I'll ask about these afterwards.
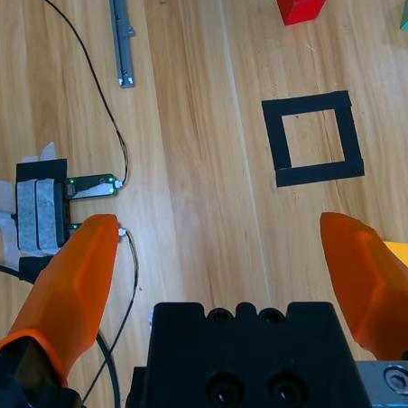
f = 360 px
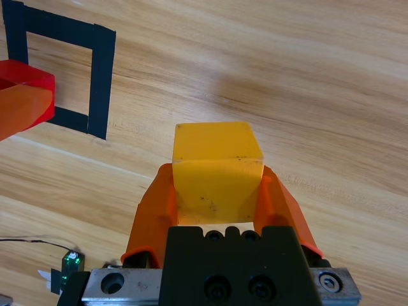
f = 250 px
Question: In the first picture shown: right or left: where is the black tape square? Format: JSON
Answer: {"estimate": "right"}

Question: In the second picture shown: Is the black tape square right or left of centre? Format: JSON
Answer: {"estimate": "left"}

